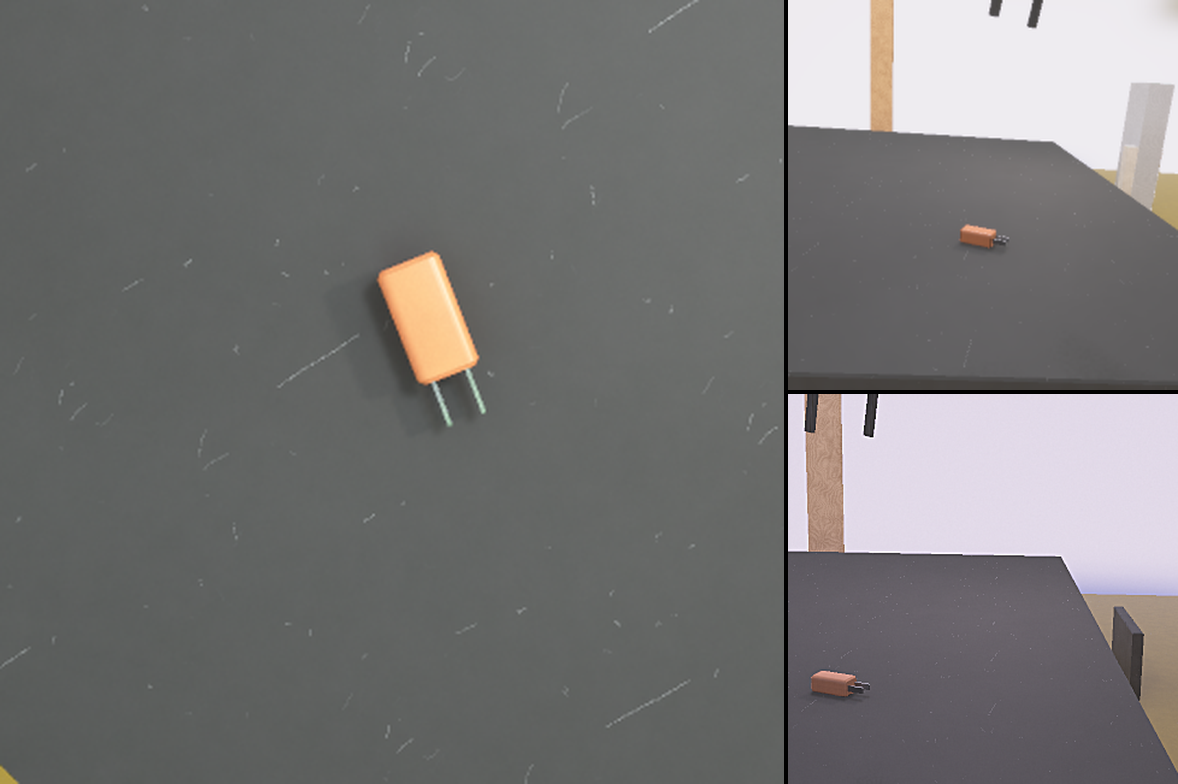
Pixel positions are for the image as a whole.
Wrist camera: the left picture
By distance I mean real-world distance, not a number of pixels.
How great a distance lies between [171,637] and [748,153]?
27.6 centimetres

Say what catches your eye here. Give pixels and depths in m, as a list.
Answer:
- charger (429, 323): 0.331 m

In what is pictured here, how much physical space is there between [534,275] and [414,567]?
117mm

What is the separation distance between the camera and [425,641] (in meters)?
0.366

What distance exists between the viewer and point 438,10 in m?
0.335

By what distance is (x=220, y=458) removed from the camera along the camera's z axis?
35.8cm

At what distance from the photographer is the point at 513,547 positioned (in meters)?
0.360

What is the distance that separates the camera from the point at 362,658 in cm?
36.7

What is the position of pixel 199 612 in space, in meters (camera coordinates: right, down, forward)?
(-0.074, 0.085, 0.366)

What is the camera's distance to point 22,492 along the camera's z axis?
0.361 metres

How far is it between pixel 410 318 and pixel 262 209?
0.068 meters

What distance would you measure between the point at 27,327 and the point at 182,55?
11.5 centimetres

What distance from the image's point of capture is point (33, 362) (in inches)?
13.93

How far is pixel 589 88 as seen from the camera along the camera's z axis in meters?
0.337

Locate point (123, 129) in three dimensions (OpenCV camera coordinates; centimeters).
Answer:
(-9.7, -9.5, 34.2)
